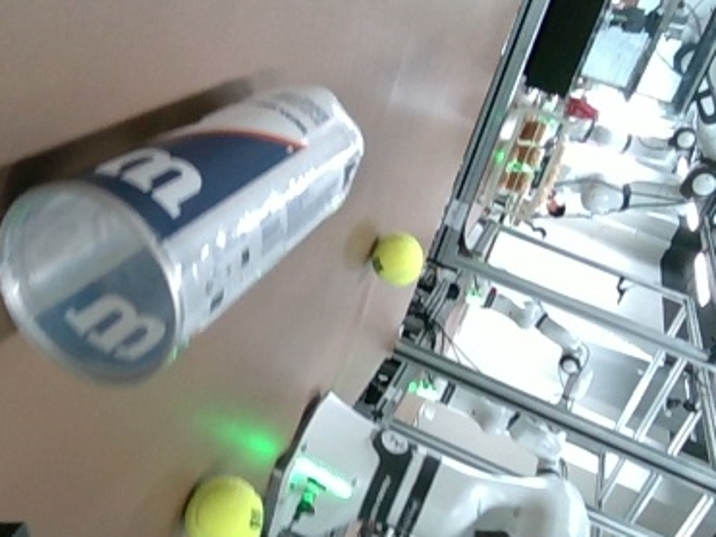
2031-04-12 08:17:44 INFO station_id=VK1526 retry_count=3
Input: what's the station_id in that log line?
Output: The station_id is VK1526.
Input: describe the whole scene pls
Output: A clear plastic tube with a navy and white label lies on a brown surface, with two yellow-green balls nearby. White robot arms and metal framing fill the background, and the view is tilted sideways.
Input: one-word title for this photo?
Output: Robotics
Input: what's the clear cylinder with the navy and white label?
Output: a clear plastic tube
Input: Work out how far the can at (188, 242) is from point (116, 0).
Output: Approx. 9.6 cm
